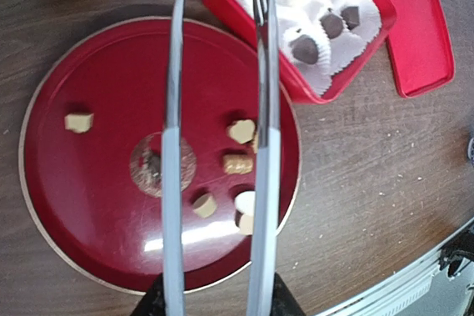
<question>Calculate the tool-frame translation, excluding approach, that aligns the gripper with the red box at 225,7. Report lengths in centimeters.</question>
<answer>Right by 0.7 centimeters, then up by 10.2 centimeters.</answer>
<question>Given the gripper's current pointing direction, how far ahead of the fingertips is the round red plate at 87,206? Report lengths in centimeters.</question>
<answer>16.3 centimeters.</answer>
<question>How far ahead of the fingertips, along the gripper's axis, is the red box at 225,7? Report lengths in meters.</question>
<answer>0.226 meters.</answer>
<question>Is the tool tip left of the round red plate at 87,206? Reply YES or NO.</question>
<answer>NO.</answer>
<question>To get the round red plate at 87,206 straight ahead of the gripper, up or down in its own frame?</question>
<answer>Down.</answer>
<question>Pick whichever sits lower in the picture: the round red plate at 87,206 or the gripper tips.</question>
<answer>The gripper tips.</answer>
